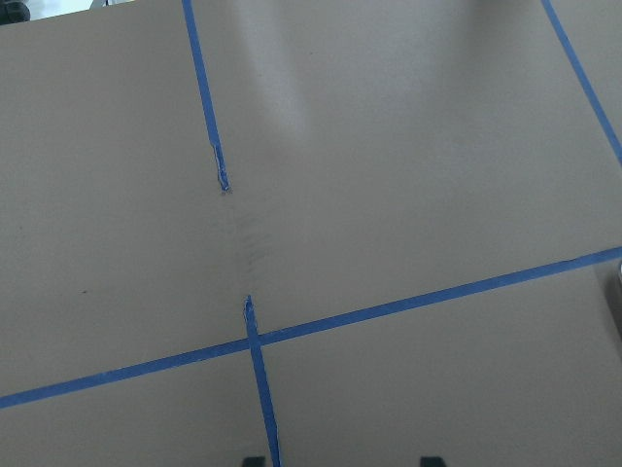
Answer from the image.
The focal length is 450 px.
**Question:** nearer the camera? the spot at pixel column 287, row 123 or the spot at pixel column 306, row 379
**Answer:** It's the spot at pixel column 306, row 379.

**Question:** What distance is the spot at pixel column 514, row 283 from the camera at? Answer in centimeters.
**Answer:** About 42.2 cm.

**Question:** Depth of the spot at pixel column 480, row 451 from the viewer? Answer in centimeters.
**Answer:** Depth: 38.1 cm.

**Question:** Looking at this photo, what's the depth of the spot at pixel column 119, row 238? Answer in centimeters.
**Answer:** Maybe 43.6 cm.

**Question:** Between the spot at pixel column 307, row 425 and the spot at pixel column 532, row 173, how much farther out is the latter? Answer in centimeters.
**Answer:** About 6.6 cm further away.

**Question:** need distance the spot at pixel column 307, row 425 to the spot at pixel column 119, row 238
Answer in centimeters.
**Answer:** Roughly 24.7 cm in a straight line.

